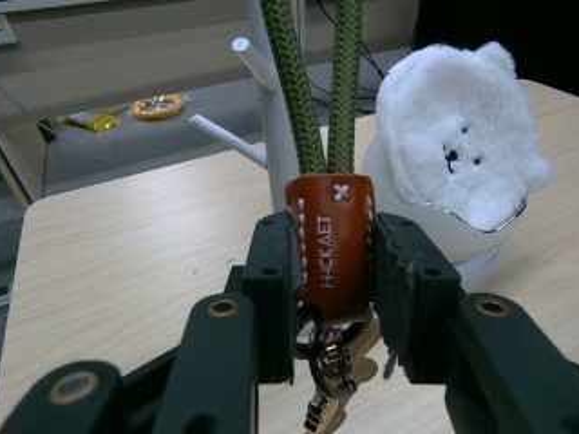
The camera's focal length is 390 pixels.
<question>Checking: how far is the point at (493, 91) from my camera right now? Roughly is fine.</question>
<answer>~11 inches</answer>
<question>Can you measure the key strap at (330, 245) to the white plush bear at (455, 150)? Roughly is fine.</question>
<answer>~9 inches</answer>
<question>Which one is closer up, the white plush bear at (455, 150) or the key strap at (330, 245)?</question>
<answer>the key strap</answer>
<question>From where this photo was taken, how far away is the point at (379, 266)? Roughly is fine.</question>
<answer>~4 inches</answer>
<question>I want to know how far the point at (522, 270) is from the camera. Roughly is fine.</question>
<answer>~13 inches</answer>
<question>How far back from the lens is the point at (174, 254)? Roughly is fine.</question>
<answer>~15 inches</answer>
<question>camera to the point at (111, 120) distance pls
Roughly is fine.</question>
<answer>~84 inches</answer>
